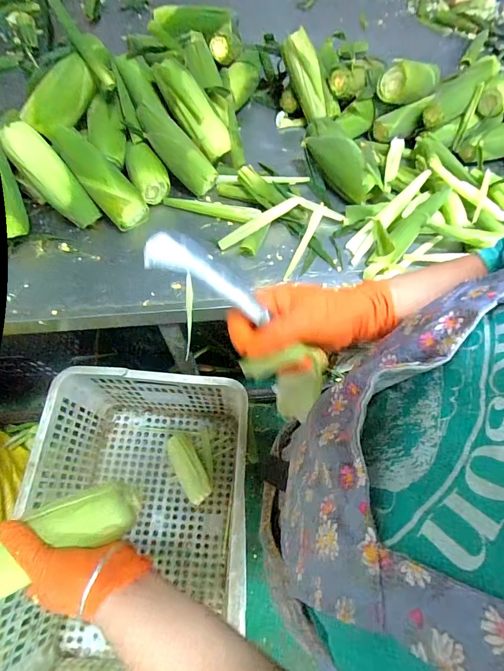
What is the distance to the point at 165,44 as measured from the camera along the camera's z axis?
731mm

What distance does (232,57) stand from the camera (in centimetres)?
80.3

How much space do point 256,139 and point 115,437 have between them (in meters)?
0.843

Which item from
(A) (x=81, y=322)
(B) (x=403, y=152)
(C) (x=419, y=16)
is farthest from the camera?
(C) (x=419, y=16)

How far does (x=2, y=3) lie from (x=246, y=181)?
3.169 ft

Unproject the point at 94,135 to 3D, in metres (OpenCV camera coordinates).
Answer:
(-0.303, -0.387, 0.685)

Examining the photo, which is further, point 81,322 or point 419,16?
point 419,16

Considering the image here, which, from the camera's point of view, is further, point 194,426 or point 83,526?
point 194,426

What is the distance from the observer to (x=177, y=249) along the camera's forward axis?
675mm

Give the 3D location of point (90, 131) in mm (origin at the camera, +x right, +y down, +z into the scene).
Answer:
(-310, -393, 683)

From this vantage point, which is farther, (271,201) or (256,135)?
(256,135)

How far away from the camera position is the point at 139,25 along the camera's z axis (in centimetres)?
107.1

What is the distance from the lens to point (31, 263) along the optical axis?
66.1 cm

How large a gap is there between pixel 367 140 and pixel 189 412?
0.834 meters

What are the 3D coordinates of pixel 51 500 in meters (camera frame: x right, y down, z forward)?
(-0.479, 0.394, 0.847)

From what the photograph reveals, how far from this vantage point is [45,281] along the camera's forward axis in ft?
2.129

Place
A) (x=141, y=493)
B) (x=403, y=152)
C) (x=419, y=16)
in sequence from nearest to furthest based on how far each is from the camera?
(x=403, y=152), (x=141, y=493), (x=419, y=16)

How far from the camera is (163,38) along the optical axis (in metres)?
0.718

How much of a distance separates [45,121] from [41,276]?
28.1cm

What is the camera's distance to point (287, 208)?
0.686 m

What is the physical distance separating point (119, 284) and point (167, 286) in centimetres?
8.7

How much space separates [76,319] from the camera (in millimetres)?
627

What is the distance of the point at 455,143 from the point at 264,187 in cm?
46.2
